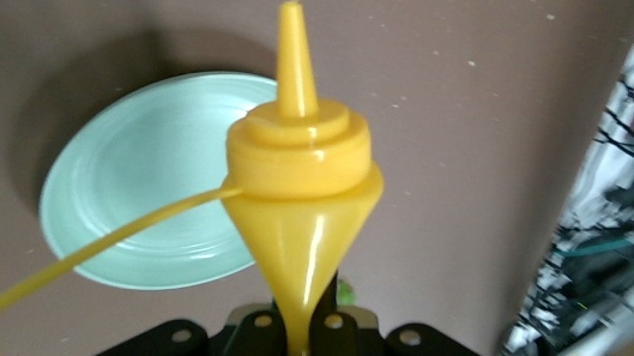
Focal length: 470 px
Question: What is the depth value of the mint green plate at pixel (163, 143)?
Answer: Approx. 30.4cm.

